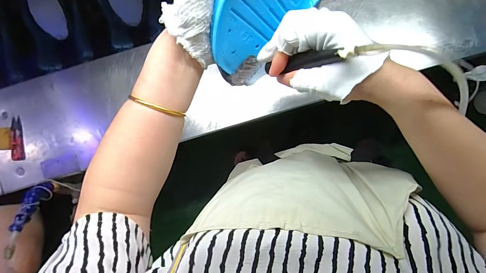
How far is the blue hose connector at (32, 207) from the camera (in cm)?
57.9
